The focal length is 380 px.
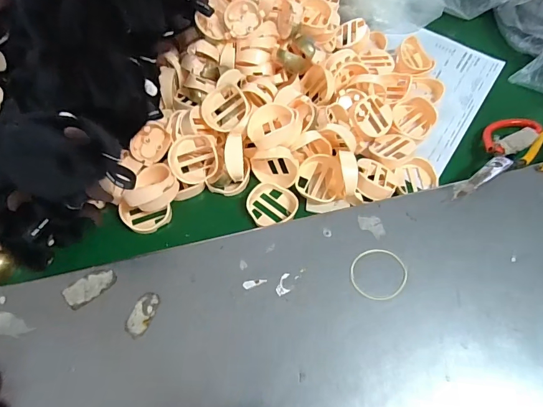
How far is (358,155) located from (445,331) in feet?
0.752

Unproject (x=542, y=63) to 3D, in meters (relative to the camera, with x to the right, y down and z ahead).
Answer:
(0.396, -0.205, 0.560)

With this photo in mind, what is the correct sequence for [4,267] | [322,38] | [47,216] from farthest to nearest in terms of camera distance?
[322,38]
[4,267]
[47,216]

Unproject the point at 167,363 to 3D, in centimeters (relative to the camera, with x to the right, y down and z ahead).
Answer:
(-9.3, 14.4, 34.4)

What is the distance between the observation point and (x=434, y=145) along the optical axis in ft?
1.690

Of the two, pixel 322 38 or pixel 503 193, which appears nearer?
pixel 503 193

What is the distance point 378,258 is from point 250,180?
0.583 feet

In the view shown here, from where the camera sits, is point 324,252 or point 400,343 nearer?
point 400,343

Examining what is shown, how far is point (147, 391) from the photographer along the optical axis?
33.4cm

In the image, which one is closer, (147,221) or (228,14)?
(147,221)

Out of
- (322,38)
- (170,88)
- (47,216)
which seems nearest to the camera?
(47,216)

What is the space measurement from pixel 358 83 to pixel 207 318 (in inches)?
14.18

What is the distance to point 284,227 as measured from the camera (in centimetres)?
41.7

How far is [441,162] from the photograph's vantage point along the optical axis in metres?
0.502

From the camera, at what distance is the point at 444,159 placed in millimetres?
504

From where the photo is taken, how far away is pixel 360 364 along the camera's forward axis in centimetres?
35.0

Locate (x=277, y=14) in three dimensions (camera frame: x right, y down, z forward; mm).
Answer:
(8, -262, 531)

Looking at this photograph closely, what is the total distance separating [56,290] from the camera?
372 mm

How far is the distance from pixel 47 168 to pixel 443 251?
38.9 centimetres

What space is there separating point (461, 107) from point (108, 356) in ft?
1.782

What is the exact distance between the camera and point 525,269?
39.8 centimetres

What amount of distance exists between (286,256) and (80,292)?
206 mm

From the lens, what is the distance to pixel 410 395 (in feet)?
1.115
